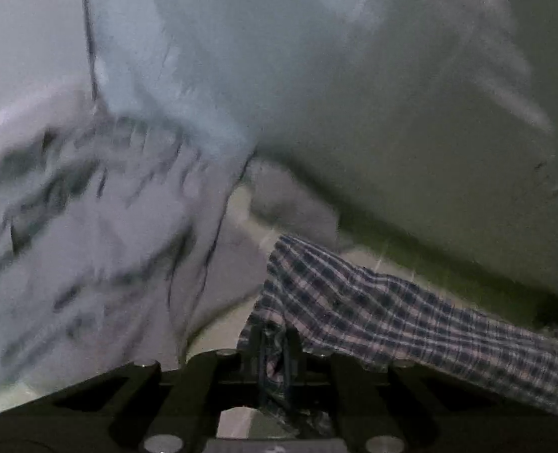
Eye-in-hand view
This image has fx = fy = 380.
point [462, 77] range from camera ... 22.7 cm
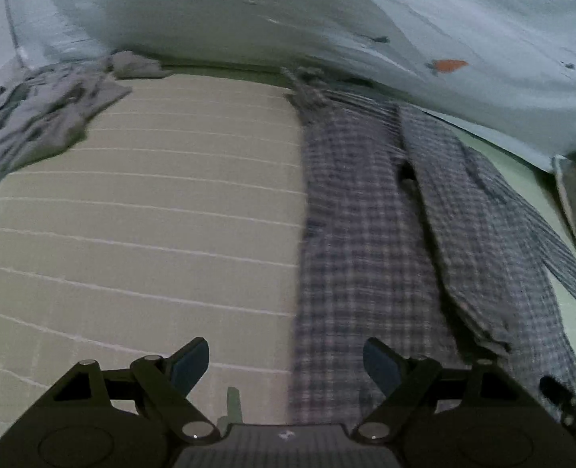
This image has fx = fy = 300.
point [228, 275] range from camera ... 24.2 cm
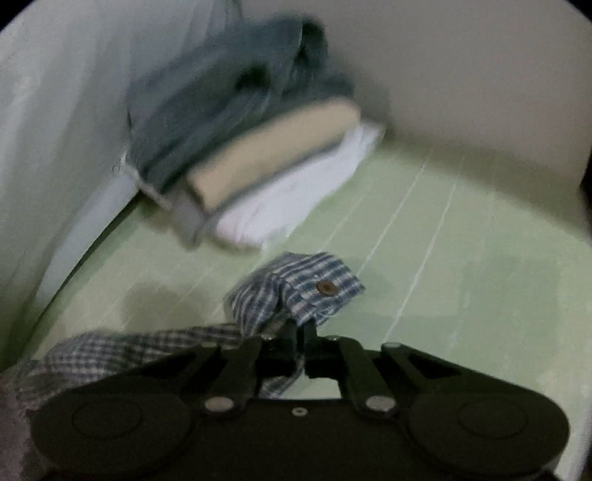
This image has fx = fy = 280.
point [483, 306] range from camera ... 16.9 cm
